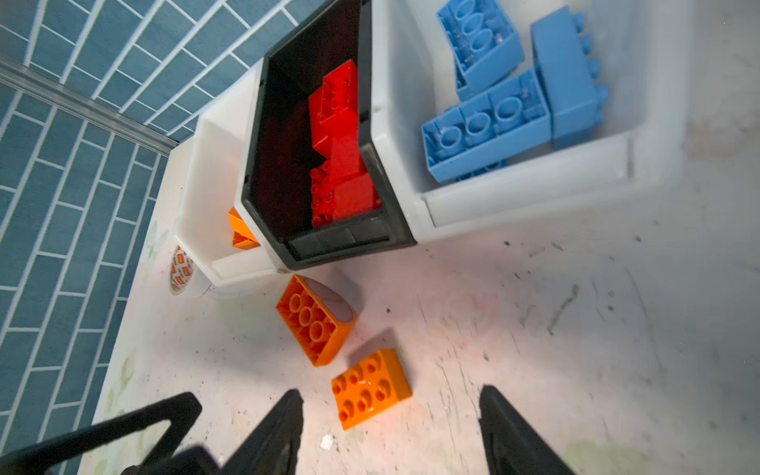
In the camera picture, the jaws need to travel toward the blue lego near 481,33 by going up.
The distance from the fingertips to the orange brick near 370,386 is 0.090 metres.
Along where the gripper points, the separation between its tips and the blue lego near 481,33 is 0.133 metres.
To bring the tool in line with the blue lego near 481,33, nudge it right.
